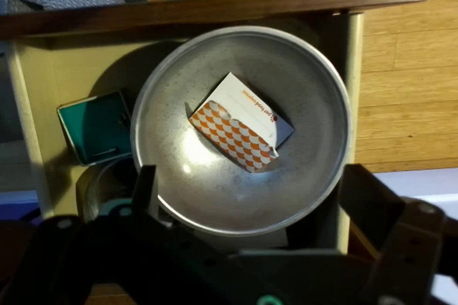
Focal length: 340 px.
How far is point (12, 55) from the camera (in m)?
0.285
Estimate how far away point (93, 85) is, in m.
0.364
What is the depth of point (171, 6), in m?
0.239
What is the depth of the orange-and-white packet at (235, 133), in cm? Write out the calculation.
Physical span ~ 7.0 cm
Edge pixels: (220, 150), (264, 102)
Span in pixels = sqrt((264 - 220)**2 + (150 - 102)**2) = 65 px
Distance = focal length * physical span / span in pixels = 340 * 7.0 / 65 = 36.6 cm
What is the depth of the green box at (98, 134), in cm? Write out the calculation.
Physical span ~ 7.1 cm
Edge pixels: (90, 98), (105, 161)
Span in pixels = sqrt((105 - 90)**2 + (161 - 98)**2) = 65 px
Distance = focal length * physical span / span in pixels = 340 * 7.1 / 65 = 37.1 cm
